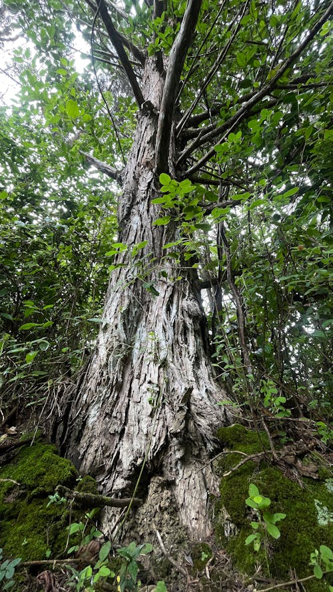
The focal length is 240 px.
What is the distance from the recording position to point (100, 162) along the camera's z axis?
322cm

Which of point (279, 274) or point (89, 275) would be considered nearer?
point (279, 274)

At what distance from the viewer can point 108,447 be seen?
136 cm

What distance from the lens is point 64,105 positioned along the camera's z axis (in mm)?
2549

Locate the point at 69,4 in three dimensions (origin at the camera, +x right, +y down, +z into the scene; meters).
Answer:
(-1.14, -3.43, 2.77)

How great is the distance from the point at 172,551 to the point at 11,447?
105 centimetres

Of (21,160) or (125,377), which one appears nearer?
(125,377)

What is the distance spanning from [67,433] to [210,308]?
2622 mm

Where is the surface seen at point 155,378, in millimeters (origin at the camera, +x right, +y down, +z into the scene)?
(-73, 546, 1560)

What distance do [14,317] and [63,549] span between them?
1.59m

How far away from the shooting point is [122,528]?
1125 millimetres

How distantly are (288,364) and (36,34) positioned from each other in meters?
3.94

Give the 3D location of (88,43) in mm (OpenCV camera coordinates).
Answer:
(-1086, -3503, 3275)

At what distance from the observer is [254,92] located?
84.0 inches

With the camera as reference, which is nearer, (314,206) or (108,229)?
(314,206)

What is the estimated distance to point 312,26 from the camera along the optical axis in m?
1.85

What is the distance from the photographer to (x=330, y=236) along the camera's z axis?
5.00 feet

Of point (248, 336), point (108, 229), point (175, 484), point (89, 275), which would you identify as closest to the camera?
point (175, 484)

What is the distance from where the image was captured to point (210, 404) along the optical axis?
147 cm

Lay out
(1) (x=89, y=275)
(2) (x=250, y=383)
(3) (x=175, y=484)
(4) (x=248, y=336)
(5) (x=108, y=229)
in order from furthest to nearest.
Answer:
(5) (x=108, y=229)
(1) (x=89, y=275)
(4) (x=248, y=336)
(2) (x=250, y=383)
(3) (x=175, y=484)

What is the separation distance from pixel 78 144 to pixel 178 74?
2232 millimetres

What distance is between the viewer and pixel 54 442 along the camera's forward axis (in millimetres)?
1488

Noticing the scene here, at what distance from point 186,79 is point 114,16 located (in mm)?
2163
